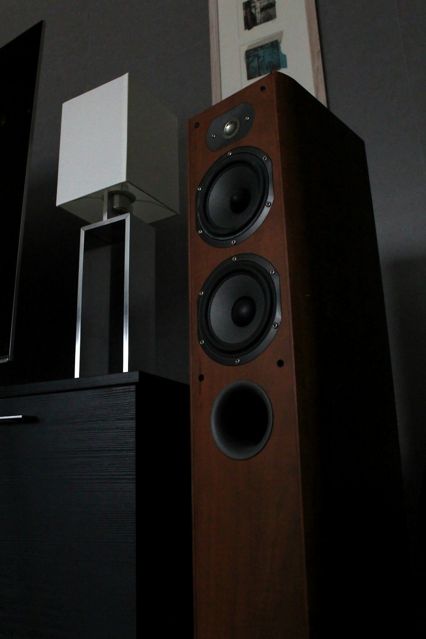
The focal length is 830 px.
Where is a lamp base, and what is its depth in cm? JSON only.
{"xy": [116, 297], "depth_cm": 162.1}
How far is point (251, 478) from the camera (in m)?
1.16
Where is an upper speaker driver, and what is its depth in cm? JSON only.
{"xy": [234, 196], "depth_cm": 129.0}
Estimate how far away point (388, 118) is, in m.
1.70
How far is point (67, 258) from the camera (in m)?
2.09
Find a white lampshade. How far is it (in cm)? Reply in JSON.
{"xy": [117, 151], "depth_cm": 162.2}
